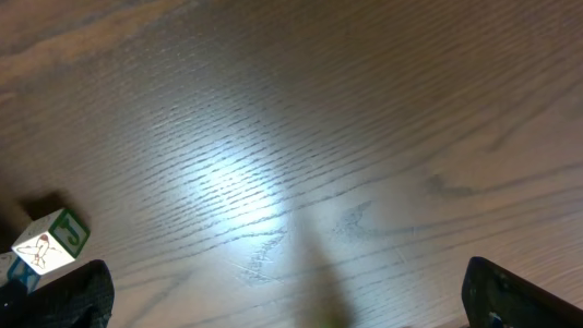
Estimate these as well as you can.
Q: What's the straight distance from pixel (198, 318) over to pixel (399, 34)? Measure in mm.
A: It's about 291 mm.
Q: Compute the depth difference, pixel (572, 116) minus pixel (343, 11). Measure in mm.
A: About 55 mm further away.
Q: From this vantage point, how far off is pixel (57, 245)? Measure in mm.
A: About 237 mm.
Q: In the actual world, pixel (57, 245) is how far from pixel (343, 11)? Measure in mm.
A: Straight line: 246 mm.
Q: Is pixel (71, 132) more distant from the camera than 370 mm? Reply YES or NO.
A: NO
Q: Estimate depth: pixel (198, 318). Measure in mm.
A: Looks like 324 mm.
